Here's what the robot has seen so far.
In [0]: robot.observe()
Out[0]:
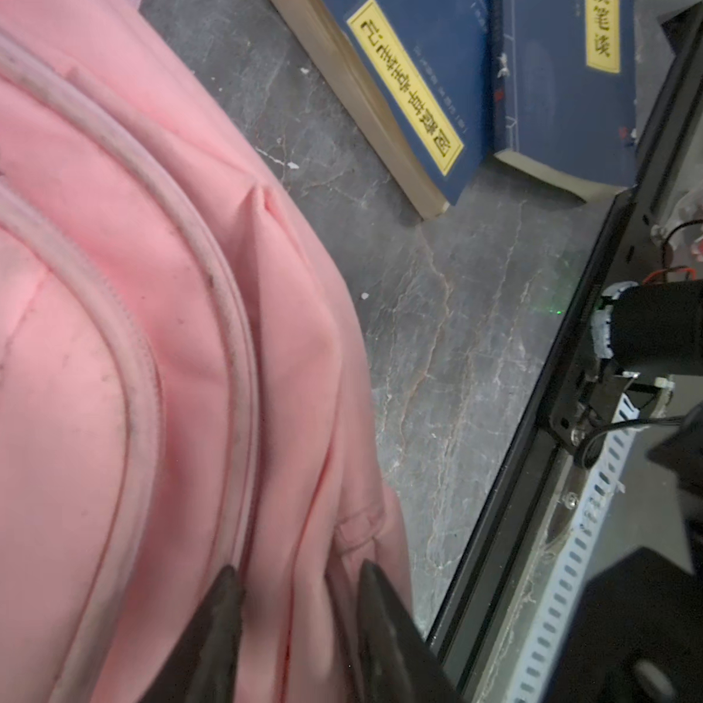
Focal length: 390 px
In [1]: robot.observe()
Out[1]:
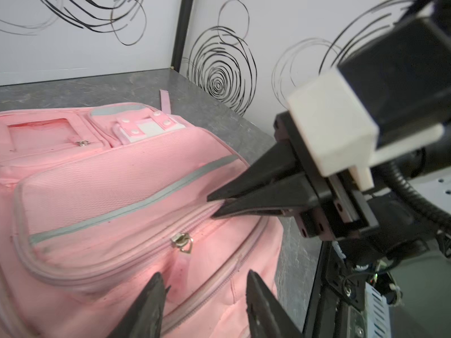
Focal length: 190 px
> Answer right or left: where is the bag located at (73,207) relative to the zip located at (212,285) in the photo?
left
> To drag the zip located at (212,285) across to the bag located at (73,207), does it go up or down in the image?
up
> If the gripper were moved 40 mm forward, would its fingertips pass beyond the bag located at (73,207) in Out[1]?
nope
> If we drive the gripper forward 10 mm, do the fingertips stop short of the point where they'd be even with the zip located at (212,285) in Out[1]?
yep
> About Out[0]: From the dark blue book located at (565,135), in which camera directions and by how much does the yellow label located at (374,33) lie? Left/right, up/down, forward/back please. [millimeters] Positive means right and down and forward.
-139, -22, -55
